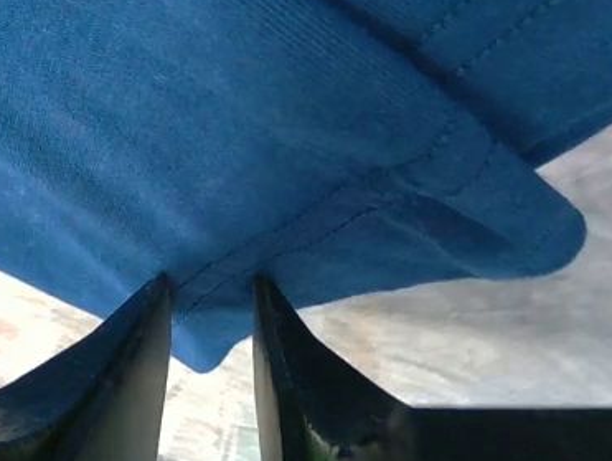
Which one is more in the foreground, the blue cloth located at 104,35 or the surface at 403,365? Should be the blue cloth located at 104,35.
